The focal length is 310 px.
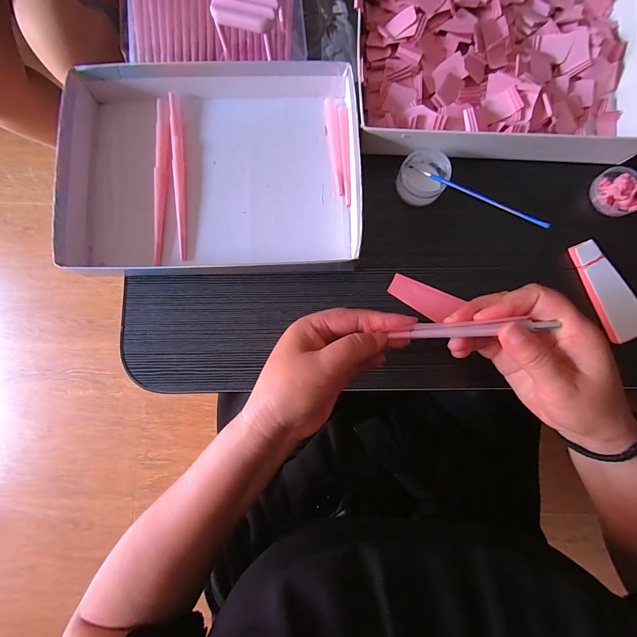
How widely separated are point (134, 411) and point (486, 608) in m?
0.901

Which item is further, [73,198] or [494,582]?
[73,198]

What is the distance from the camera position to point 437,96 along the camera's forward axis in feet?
1.078

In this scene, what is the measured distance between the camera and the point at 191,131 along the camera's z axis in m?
0.344

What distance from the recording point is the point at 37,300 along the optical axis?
0.858 metres

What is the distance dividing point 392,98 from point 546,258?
0.805ft

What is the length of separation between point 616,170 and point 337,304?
34.1cm

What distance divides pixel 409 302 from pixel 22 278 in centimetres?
108.1

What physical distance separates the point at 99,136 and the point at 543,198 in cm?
50.0

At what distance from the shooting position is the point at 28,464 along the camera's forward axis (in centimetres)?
82.8

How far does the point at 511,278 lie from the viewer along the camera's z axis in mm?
342

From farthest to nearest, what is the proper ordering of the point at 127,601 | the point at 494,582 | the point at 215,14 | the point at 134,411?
the point at 134,411, the point at 215,14, the point at 127,601, the point at 494,582

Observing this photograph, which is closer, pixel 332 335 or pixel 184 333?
pixel 332 335

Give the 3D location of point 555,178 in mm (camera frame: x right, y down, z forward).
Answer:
(260, -154, 337)

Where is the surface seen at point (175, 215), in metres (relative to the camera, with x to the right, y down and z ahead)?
(-0.154, -0.111, 0.333)

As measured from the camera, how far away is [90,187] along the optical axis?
0.333 meters

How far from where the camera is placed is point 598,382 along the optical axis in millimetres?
211

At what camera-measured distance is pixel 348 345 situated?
222mm

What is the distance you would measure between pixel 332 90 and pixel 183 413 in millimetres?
801

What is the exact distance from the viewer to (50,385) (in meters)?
0.845

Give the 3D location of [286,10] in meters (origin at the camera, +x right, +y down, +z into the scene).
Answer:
(-0.037, -0.361, 0.361)

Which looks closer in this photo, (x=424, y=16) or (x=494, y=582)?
(x=494, y=582)

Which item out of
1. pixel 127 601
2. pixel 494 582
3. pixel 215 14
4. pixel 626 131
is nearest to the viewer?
pixel 494 582
